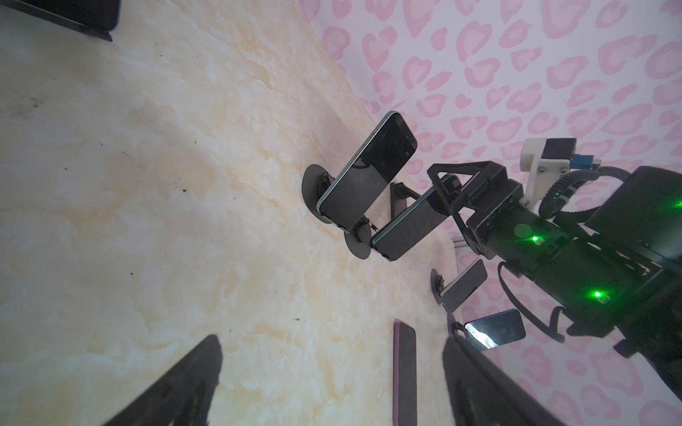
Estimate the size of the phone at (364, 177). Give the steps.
Actual size ≈ 14.5 cm
Edges: (331, 220), (406, 125)
Apparent size = √((406 − 331)² + (220 − 125)²) = 121 px
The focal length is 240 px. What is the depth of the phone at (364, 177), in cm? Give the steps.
Distance from the camera = focal length × actual size ÷ apparent size = 240 × 14.5 ÷ 121 = 28.8 cm
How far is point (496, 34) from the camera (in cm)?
45.4
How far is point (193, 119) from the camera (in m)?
0.23
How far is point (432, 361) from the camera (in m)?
0.52
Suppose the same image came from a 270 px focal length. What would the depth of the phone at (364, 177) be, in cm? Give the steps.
Distance from the camera = focal length × actual size ÷ apparent size = 270 × 14.5 ÷ 121 = 32.4 cm
